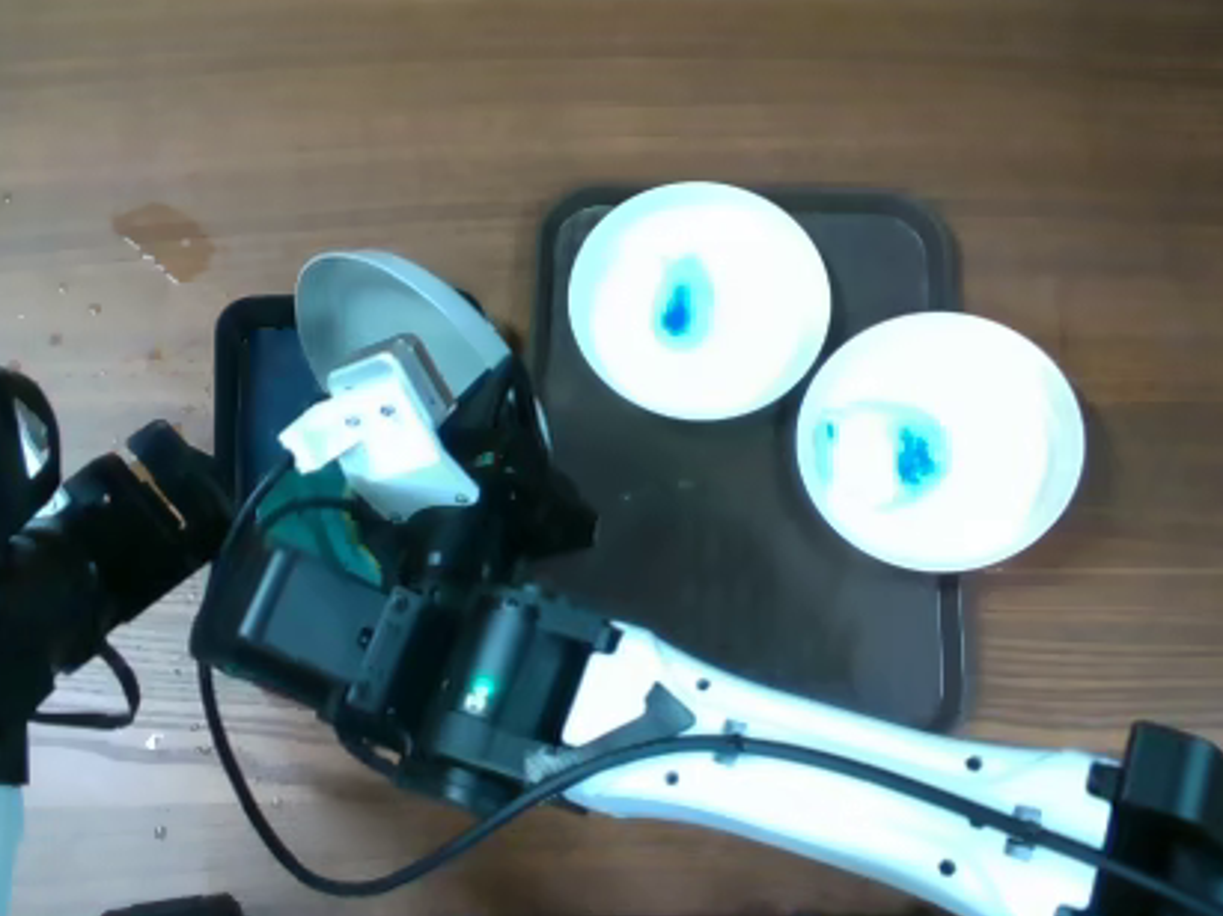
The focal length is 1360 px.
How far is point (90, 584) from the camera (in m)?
0.568
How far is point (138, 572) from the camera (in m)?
0.610
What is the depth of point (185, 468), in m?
0.621
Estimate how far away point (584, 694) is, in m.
0.482
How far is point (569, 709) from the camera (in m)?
0.481
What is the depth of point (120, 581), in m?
0.598
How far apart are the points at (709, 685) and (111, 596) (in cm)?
27.5
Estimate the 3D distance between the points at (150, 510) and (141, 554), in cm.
2.1
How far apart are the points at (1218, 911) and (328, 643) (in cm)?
32.6
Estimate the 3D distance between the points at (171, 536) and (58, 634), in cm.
8.3
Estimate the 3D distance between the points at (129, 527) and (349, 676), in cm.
15.2
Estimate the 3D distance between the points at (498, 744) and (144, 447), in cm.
25.0
